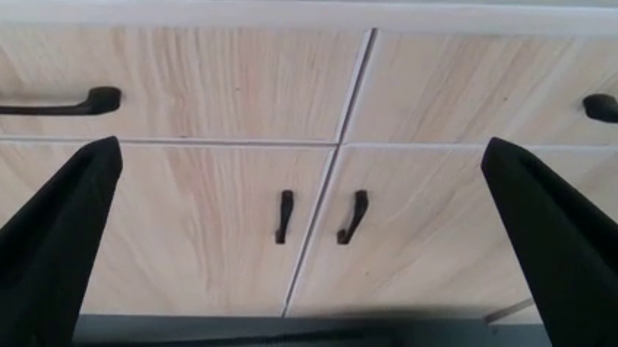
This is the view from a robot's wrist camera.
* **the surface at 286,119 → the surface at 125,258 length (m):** 0.40
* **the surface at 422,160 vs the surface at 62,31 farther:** surface at 422,160
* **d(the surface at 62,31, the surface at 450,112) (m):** 0.26
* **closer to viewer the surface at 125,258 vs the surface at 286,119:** surface at 286,119
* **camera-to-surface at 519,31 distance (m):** 0.29
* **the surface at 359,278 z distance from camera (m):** 0.77
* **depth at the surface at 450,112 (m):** 0.37
